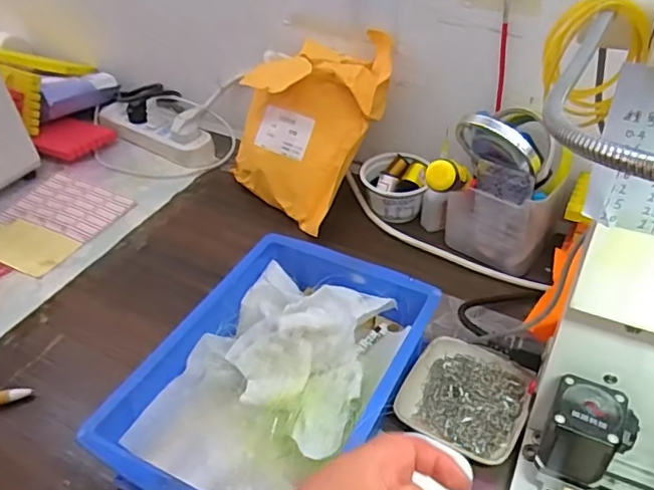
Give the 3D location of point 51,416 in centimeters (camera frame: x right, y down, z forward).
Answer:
(-23.2, 14.5, 49.3)

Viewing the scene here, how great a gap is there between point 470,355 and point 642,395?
154mm

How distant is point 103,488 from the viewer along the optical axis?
1.453 feet

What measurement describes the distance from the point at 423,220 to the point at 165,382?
335mm

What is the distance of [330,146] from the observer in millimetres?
638

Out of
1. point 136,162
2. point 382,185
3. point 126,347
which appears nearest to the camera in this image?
point 126,347

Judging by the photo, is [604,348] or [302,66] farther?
[302,66]

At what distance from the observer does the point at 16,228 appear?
69.1 cm

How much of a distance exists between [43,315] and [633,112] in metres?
0.567

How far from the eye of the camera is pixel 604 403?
338 mm

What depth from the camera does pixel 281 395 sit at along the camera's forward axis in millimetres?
432

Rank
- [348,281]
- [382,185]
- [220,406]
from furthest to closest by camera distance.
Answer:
1. [382,185]
2. [348,281]
3. [220,406]

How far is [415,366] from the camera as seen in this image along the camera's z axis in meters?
0.480

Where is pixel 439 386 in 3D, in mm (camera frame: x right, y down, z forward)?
(96, 120, 473)

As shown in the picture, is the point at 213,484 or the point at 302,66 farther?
the point at 302,66

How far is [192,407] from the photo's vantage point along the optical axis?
18.16 inches

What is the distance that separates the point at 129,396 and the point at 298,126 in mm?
354

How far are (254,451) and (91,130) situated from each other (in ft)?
1.952

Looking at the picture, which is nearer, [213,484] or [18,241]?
[213,484]

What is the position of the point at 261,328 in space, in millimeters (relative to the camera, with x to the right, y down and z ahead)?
(-54, 71, 478)

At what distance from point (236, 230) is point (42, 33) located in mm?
554

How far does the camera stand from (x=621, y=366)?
0.351m

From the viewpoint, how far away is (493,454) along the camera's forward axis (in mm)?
420
